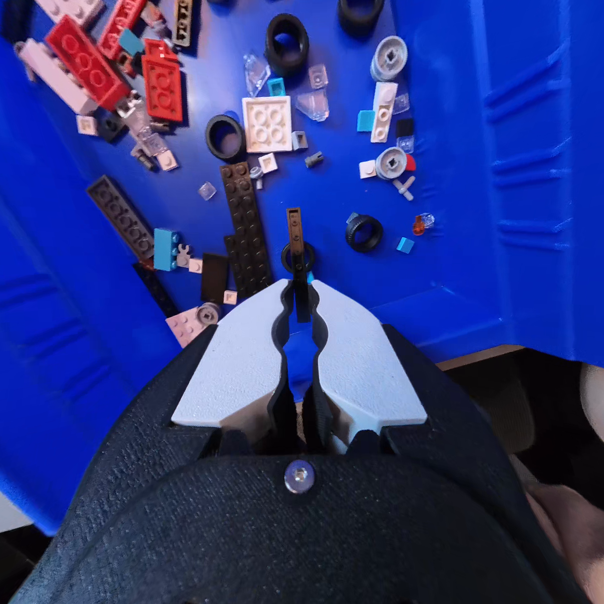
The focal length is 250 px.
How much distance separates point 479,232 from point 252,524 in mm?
135

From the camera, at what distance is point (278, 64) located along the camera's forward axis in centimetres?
11.9

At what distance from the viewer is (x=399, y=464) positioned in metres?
0.051

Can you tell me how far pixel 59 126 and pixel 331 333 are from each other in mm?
183

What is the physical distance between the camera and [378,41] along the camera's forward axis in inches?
4.87

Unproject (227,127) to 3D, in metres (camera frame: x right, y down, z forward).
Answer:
(-0.040, -0.093, 0.136)

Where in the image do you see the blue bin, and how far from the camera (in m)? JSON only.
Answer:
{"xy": [522, 163], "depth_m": 0.086}

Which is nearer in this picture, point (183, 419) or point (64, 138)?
point (183, 419)

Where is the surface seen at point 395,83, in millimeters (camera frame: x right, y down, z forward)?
(45, -104, 121)

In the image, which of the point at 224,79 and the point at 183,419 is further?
the point at 224,79

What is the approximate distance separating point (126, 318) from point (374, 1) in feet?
0.669

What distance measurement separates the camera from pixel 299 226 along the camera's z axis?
0.398 ft

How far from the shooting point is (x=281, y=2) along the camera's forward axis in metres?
0.121

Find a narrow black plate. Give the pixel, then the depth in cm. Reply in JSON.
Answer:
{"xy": [296, 248], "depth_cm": 12.7}

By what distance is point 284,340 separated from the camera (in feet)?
0.342

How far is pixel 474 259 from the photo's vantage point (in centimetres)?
12.6

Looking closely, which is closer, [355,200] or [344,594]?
[344,594]

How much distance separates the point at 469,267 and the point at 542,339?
44 mm

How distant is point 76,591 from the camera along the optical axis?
37 millimetres
